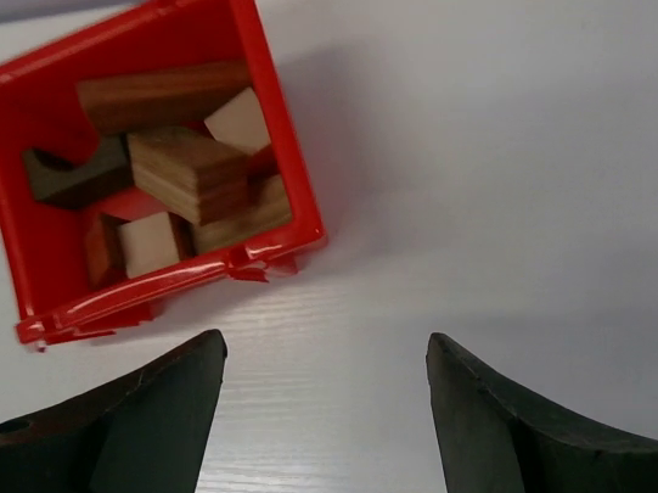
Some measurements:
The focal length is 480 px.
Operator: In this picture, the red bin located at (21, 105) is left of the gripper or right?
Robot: left
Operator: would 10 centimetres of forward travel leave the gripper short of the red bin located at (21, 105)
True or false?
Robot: true
